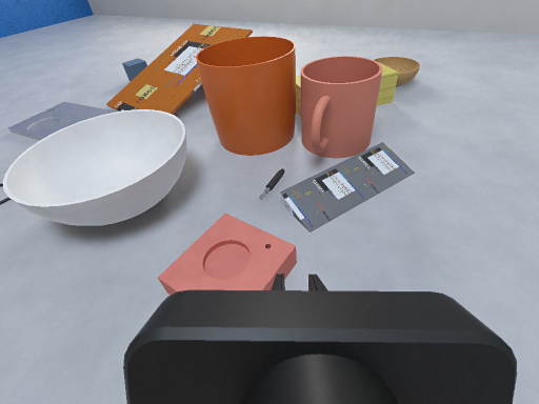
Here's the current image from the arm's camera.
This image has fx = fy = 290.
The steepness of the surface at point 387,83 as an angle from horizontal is 90°.
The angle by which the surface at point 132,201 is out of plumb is 20°.
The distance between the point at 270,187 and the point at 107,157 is 21.0 cm.
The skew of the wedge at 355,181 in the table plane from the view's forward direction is 63°.
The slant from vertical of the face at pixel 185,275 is 90°.
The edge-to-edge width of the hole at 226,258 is 3.7 cm.
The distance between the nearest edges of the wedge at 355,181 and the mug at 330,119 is 1.5 cm.
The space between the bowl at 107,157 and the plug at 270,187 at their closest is 8.4 cm.
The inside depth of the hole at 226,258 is 0.5 cm.
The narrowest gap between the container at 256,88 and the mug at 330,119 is 0.8 cm.
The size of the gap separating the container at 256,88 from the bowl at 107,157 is 4.4 cm.
